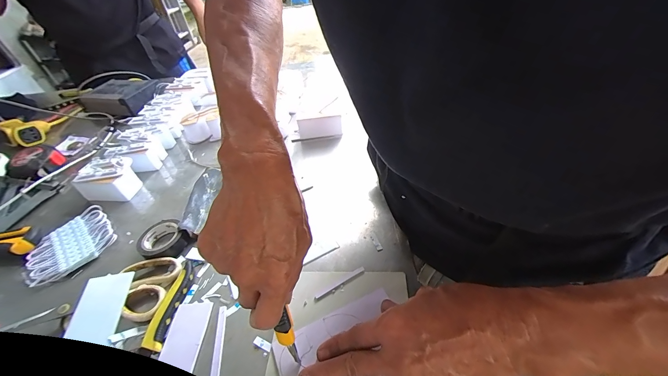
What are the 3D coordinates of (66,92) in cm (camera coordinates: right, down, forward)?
(-79.6, -28.3, 85.1)

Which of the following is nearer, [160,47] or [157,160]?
[157,160]

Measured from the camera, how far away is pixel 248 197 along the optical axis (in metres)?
0.214

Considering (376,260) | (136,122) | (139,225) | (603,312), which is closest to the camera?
(603,312)

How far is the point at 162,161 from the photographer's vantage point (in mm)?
549

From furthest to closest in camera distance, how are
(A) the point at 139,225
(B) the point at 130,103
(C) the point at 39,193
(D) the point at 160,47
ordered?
1. (D) the point at 160,47
2. (B) the point at 130,103
3. (C) the point at 39,193
4. (A) the point at 139,225

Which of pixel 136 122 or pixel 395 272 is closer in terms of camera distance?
pixel 395 272

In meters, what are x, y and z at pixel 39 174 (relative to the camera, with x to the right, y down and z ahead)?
(-0.538, -0.025, 0.522)

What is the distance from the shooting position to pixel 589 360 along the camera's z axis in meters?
0.167

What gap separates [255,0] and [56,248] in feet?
1.402

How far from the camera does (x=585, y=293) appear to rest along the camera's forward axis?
176 millimetres

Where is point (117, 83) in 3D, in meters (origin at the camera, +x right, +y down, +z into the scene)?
(-0.574, -0.276, 0.757)

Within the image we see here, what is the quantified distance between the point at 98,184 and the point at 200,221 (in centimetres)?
20.2

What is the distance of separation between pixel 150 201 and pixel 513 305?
1.665ft

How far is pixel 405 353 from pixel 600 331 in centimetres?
11.5

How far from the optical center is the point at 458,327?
7.73 inches

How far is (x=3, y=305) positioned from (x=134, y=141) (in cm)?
28.9

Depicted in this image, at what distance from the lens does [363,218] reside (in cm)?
53.2

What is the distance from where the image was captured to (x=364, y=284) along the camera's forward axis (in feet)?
1.046

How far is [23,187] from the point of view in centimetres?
50.4

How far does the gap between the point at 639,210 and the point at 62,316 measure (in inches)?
20.91

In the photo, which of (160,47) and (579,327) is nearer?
(579,327)

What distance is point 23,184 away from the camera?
1.672ft
